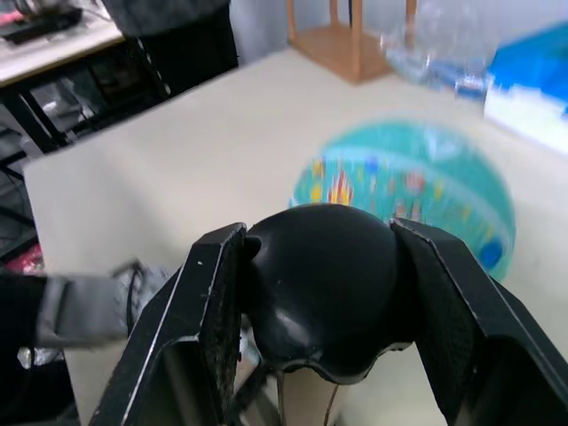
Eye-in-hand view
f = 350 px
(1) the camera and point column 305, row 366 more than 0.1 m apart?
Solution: No.
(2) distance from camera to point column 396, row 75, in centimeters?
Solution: Roughly 66.8 cm.
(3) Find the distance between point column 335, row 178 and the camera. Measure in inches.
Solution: Roughly 9.8 in.
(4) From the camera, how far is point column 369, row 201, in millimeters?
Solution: Roughly 233 mm.
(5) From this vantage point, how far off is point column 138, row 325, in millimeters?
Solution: Roughly 61 mm.
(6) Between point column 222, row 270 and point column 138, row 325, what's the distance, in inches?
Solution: Roughly 0.7 in.
